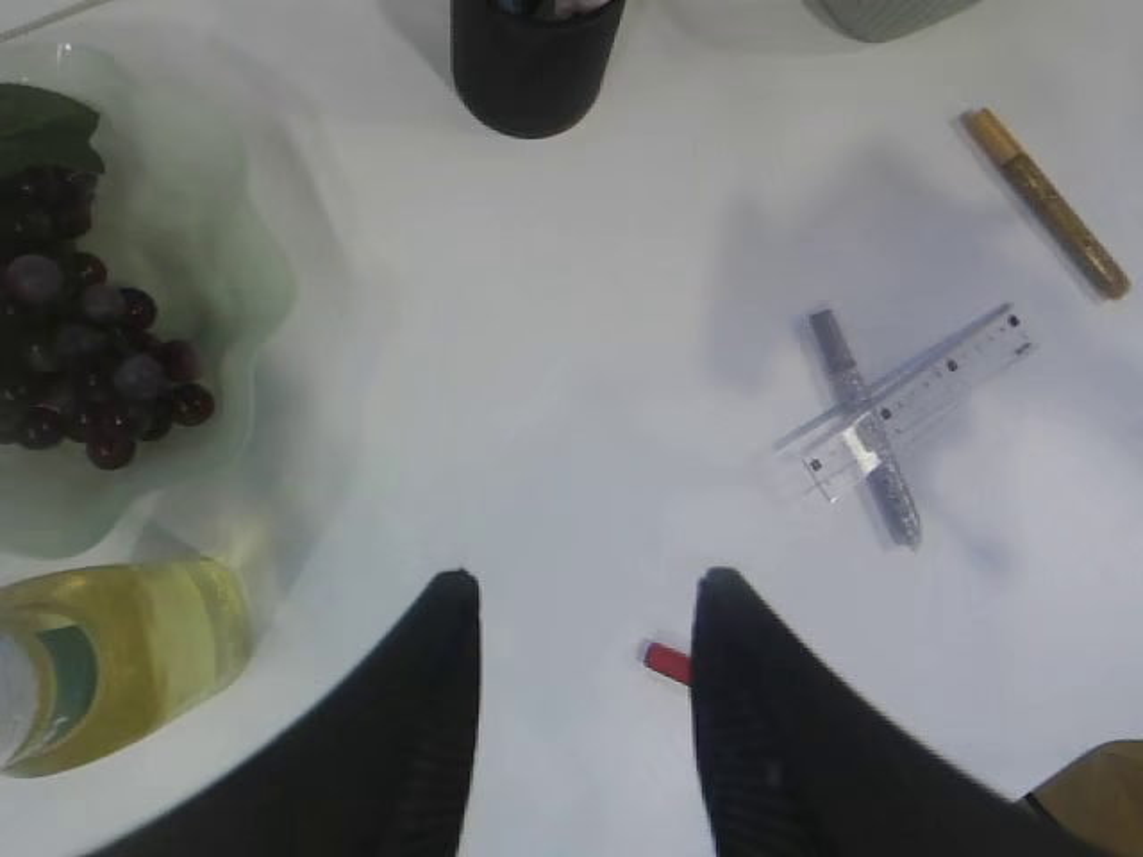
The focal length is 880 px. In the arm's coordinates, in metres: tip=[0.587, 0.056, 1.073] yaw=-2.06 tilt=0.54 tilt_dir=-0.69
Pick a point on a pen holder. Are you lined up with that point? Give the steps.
Pen holder: pixel (525, 72)
Where the gripper would land: (501, 563)
Offset right in the image ≈ 0.003 m
Offset up in the image ≈ 0.222 m
Image right, in the arm's axes = (cos(yaw), sin(yaw)) = (cos(-2.06), sin(-2.06)) = (-0.470, -0.883)
Image up, in the arm's axes = (-sin(yaw), cos(yaw)) = (0.883, -0.470)
Move = offset right * image right + offset up * image up = 0.003 * (-0.470, -0.883) + 0.222 * (0.883, -0.470) = (0.195, -0.107) m
New position = tip + move = (0.587, 0.056) + (0.195, -0.107) = (0.782, -0.051) m
Length of the move = sqrt(0.195^2 + (-0.107)^2) = 0.222 m
Lined up (within 0.02 m)? 0.222 >= 0.02, so no
